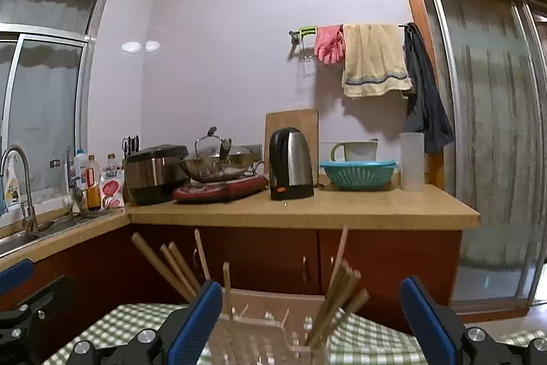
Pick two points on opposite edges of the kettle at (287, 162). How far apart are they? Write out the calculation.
Actual size: about 13.8 cm
Opposite edges: (269, 164), (311, 161)
Size in the image = sqrt((311 - 269)^2 + (164 - 161)^2) = 42 px
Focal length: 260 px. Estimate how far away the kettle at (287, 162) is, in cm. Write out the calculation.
Depth = focal length * actual size / size in the image = 260 * 13.8 / 42 = 85.4 cm
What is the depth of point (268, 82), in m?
1.148
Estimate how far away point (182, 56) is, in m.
1.219
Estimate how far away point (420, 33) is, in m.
0.847
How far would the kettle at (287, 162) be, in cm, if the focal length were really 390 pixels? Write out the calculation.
Depth = focal length * actual size / size in the image = 390 * 13.8 / 42 = 128.1 cm
